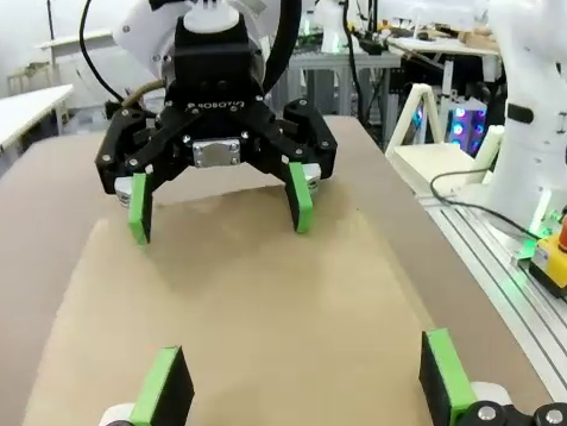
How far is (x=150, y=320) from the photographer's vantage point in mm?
204

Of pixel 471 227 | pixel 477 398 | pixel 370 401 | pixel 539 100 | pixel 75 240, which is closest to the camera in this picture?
pixel 477 398

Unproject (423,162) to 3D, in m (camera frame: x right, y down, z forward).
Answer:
(0.350, -0.128, 1.035)

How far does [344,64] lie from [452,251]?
1.889 metres

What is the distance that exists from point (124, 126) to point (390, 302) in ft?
0.673

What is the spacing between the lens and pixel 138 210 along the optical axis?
0.235m

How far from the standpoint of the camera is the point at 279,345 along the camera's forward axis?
0.616ft

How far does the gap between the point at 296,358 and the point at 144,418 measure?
0.297ft

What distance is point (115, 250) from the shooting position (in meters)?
0.255

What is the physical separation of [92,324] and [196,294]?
5.8 cm

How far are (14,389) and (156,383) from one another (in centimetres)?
22.9

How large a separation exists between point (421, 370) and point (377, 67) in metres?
2.282

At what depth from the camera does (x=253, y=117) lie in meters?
0.280

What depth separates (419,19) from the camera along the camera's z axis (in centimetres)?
215.1

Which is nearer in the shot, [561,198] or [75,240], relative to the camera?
[75,240]

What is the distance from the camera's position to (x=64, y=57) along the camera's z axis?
3.235 m

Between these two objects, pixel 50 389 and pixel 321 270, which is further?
pixel 321 270

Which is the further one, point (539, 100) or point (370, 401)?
point (539, 100)

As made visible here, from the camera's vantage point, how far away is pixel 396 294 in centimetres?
21.0

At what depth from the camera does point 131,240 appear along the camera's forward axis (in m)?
0.262

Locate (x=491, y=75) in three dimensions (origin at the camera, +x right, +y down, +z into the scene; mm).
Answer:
(1566, -1055, 2895)

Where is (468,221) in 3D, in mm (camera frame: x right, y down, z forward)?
(315, 14, 686)

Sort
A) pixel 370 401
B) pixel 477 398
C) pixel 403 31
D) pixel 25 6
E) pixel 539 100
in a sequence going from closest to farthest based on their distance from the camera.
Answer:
pixel 477 398 → pixel 370 401 → pixel 539 100 → pixel 403 31 → pixel 25 6
